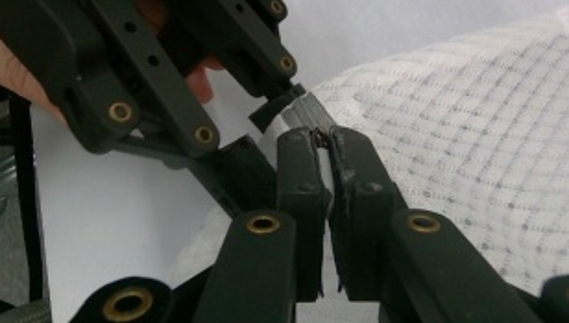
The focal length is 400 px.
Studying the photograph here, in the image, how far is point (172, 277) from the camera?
0.17 meters

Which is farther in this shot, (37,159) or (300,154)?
(37,159)

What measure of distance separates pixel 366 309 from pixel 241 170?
7.2 centimetres

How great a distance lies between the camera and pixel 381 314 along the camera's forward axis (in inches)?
3.01

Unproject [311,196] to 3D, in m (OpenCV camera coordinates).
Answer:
(0.005, 0.007, 0.076)

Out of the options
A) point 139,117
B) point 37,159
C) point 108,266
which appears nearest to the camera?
point 139,117

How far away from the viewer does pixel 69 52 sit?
0.324 feet

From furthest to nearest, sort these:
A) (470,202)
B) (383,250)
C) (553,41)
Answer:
(553,41), (470,202), (383,250)

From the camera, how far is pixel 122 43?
10.6 cm

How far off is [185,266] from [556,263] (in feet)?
0.45

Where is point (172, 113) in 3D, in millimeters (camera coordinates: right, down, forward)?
(-30, -13, 109)

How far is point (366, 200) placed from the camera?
7.6 centimetres

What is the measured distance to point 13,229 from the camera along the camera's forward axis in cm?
113.2

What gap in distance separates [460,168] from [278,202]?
9.8 centimetres

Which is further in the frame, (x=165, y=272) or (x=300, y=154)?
(x=165, y=272)

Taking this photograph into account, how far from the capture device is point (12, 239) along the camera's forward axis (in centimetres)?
112.3

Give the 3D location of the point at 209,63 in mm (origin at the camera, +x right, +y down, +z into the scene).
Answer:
(-31, -41, 168)

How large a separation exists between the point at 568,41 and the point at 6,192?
1.41m

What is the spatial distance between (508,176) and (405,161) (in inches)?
1.45

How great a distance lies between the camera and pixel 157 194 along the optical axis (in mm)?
195

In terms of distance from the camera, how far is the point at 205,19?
0.455 ft

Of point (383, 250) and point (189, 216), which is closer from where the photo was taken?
point (383, 250)
